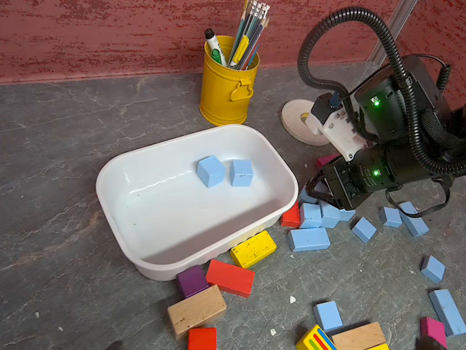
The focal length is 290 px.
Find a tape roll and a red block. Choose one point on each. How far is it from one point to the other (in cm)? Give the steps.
Tape roll: at (297, 107), depth ~ 62.0 cm
Red block: at (232, 278), depth ~ 36.8 cm
Offset across the image ~ 29.1 cm
Depth offset = 62.0 - 36.8 = 25.2 cm
Straight-line distance = sqrt(offset across the image**2 + depth offset**2) = sqrt(29.1**2 + 25.2**2) = 38.5 cm
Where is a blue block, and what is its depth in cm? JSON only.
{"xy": [442, 301], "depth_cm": 43.8}
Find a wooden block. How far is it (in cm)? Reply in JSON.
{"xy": [201, 308], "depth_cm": 32.4}
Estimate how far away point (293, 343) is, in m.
0.359
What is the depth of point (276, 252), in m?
0.424
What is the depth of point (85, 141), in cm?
43.8
